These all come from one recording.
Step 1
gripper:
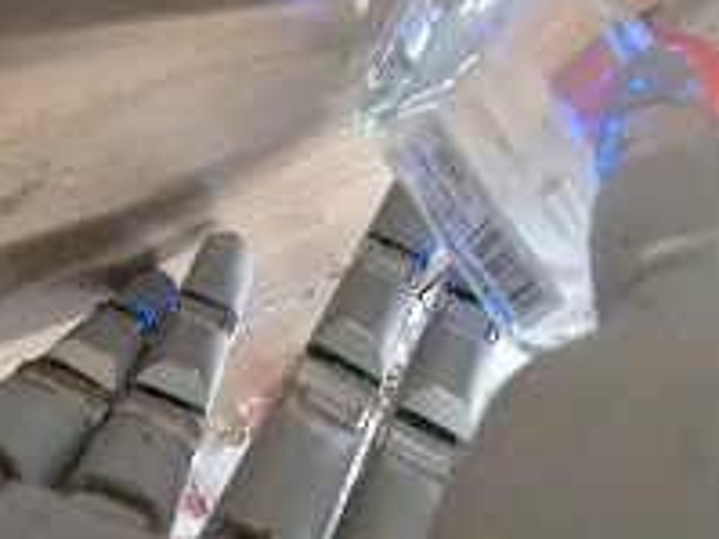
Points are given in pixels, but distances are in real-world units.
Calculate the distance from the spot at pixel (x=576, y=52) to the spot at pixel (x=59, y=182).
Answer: Looks like 7.9 centimeters.
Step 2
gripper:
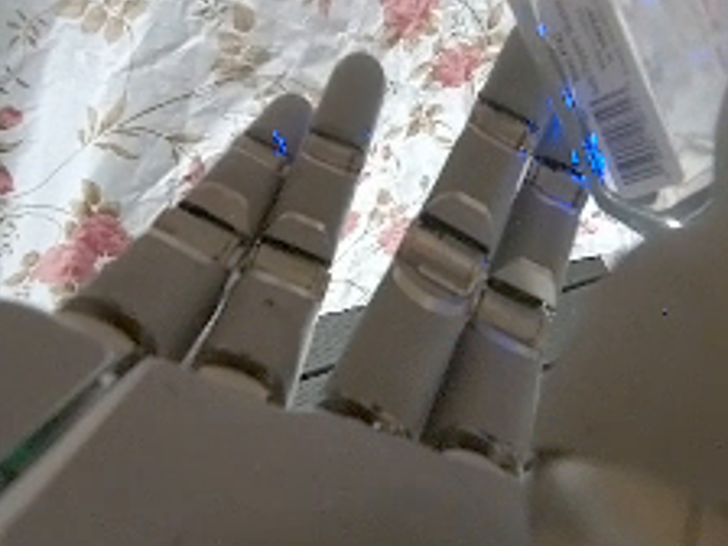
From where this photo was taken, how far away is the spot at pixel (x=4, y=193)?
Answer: I'd say 59.6 centimeters.
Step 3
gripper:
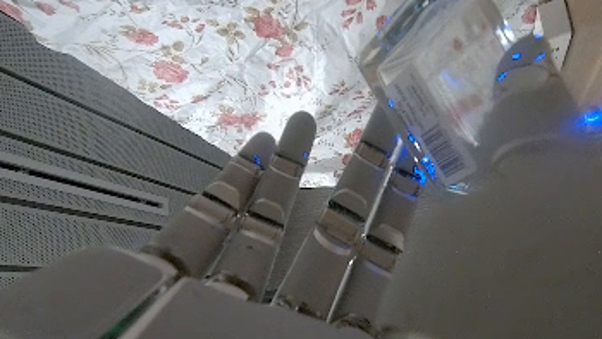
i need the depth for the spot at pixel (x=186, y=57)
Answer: Roughly 73.7 centimeters.
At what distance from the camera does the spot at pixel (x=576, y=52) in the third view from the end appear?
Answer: I'd estimate 12.6 centimeters.
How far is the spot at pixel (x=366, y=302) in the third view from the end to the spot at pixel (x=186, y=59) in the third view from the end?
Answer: My estimate is 4.5 centimeters.
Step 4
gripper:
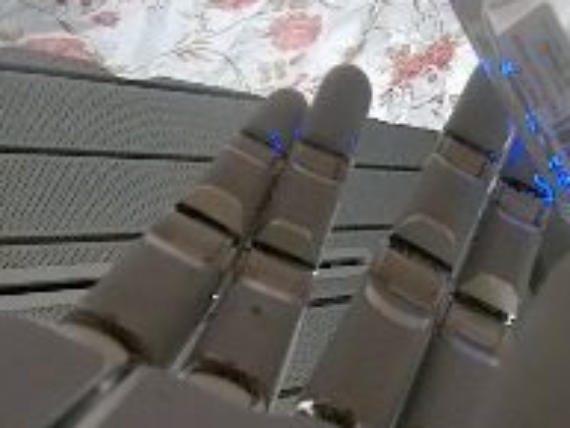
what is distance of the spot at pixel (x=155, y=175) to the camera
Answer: Its depth is about 169.1 centimeters.
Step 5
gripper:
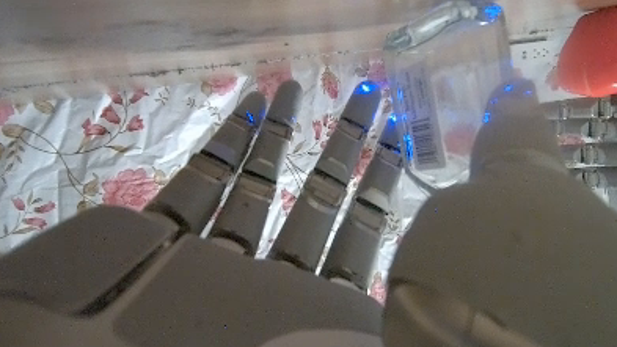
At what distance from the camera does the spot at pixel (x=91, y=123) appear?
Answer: Its depth is about 48.1 centimeters.
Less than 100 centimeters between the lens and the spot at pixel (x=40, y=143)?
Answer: Yes.
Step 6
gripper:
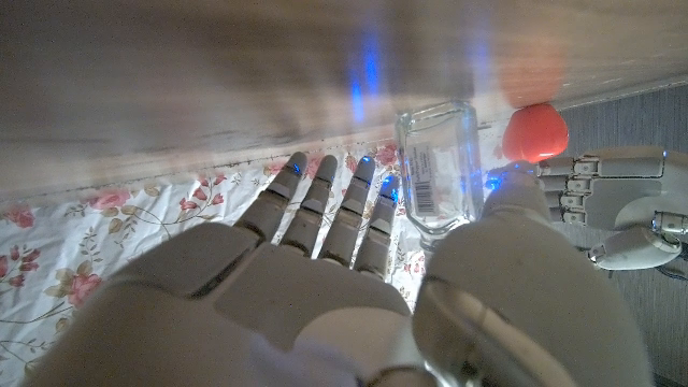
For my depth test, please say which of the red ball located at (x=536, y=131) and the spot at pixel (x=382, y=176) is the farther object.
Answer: The spot at pixel (x=382, y=176) is further away.
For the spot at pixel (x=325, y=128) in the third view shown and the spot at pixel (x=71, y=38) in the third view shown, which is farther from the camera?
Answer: It's the spot at pixel (x=325, y=128) in the third view shown.
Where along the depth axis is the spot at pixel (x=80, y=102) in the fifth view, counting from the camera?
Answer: About 47.2 centimeters.
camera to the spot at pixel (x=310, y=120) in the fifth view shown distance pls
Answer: 60.3 centimeters or so.
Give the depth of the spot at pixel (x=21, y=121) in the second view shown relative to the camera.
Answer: Looks like 55.8 centimeters.
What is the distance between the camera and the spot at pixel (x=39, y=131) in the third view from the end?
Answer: About 159.0 centimeters.
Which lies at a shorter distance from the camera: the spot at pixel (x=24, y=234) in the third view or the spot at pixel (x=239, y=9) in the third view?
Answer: The spot at pixel (x=239, y=9) in the third view is closer to the camera.
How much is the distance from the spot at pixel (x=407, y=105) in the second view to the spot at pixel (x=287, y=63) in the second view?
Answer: Straight line: 14.5 centimeters.
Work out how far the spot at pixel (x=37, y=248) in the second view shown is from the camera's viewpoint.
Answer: It's roughly 65.5 centimeters from the lens.
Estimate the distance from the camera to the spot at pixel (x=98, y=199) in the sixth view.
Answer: It's about 40.3 centimeters away.
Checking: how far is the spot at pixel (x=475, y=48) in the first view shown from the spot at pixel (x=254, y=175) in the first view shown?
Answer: Close to 6.3 centimeters.
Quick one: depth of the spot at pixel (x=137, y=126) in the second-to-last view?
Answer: Depth: 50.2 centimeters.
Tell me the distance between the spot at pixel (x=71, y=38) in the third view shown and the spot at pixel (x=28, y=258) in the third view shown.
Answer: Roughly 93.3 centimeters.
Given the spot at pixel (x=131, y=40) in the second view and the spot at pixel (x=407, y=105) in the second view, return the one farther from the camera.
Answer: I think the spot at pixel (x=407, y=105) in the second view.
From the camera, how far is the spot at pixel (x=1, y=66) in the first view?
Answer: Looks like 8.8 centimeters.
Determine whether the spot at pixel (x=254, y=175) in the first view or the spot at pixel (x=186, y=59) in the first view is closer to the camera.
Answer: Should be the spot at pixel (x=186, y=59) in the first view.
